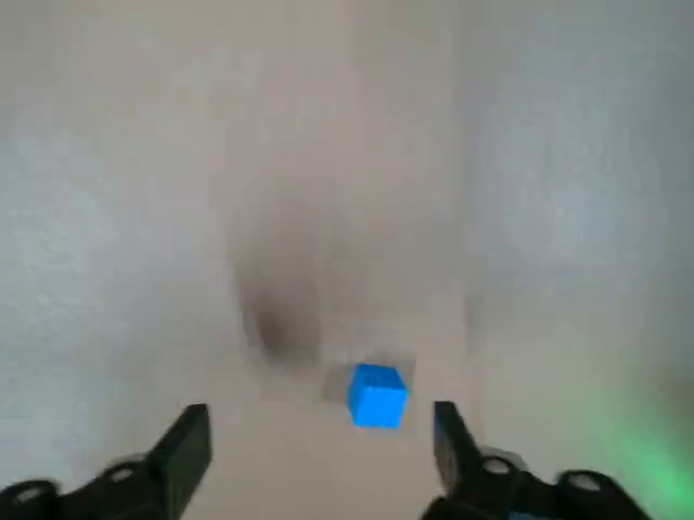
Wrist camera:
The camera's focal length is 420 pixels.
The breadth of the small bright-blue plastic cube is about 2.7 cm.
